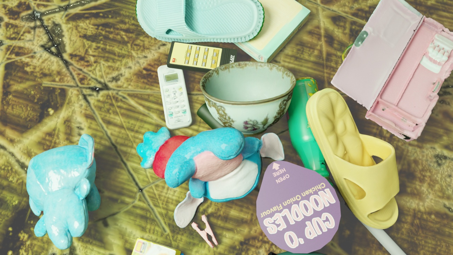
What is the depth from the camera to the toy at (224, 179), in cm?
51.6
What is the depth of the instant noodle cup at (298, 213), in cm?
52.8
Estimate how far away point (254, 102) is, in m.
0.521
